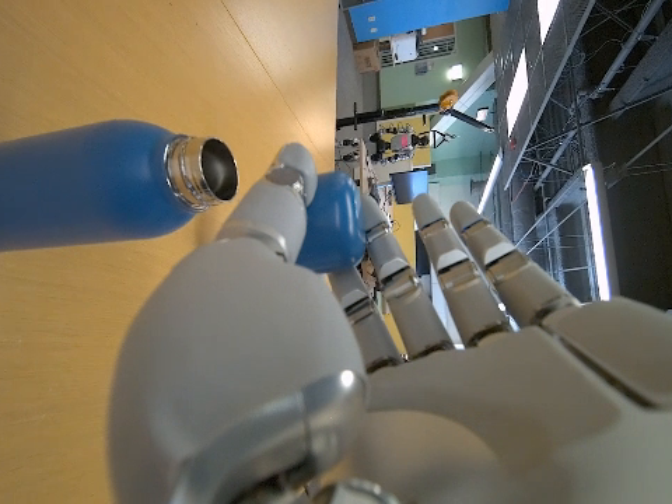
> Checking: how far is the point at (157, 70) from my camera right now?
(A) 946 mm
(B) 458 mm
B
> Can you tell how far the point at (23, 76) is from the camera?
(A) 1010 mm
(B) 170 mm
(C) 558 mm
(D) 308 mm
D
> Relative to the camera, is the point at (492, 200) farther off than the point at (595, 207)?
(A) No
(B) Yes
B
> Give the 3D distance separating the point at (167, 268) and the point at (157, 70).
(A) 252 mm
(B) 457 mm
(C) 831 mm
A
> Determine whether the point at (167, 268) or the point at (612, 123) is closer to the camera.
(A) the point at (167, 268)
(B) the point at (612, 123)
A
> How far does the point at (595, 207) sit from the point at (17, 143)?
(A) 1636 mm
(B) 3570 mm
B
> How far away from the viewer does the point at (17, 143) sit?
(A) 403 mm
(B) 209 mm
B
